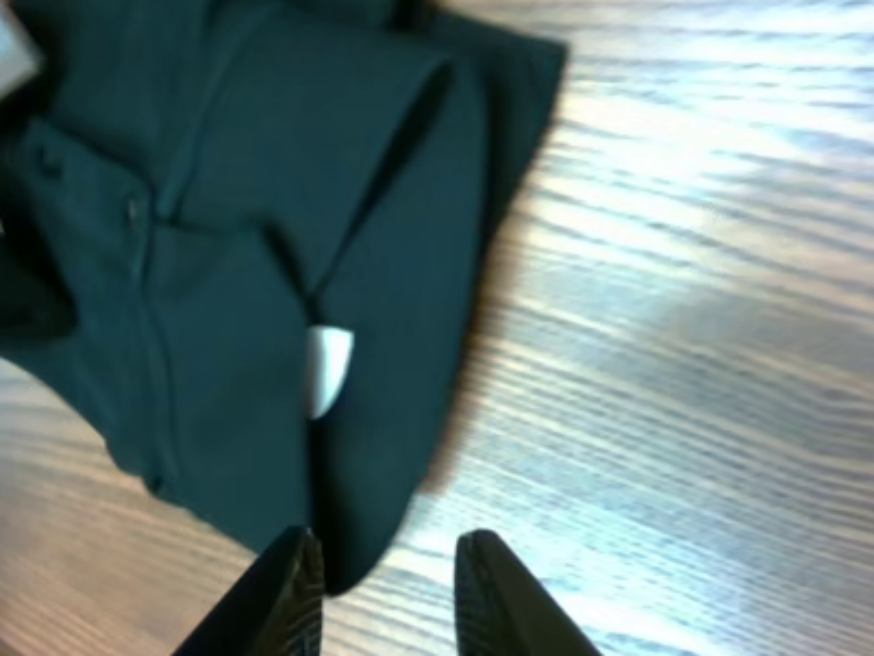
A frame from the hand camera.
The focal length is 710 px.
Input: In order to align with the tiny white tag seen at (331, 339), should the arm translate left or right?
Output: I'd say left.
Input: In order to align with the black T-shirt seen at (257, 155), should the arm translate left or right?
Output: I'd say left.
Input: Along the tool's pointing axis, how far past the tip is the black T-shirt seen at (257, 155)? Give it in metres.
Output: 0.151 meters along the approach axis.
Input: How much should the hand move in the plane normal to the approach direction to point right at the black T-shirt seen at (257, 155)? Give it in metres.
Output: Aligning the claw with the black T-shirt seen at (257, 155) in the gripper frame takes 0.041 meters to the left and 0.023 meters up.
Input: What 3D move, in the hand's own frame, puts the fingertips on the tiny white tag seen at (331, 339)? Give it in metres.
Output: The gripper should go 0.018 meters to the left, 0.035 meters down and 0.135 meters forward.
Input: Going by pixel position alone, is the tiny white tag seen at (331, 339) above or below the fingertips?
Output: The tiny white tag seen at (331, 339) appears above the fingertips in the picture.
